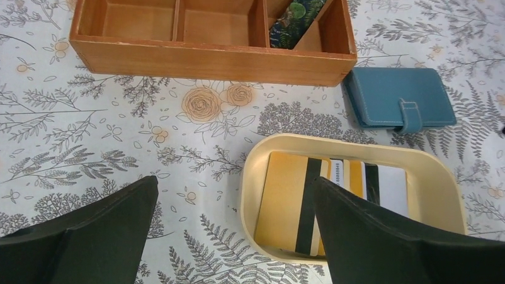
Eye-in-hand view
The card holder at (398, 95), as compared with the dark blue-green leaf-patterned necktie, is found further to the right in the image.
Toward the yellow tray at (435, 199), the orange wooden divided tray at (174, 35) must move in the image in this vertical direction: down.
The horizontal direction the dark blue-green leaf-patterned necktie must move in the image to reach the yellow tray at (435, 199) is right.
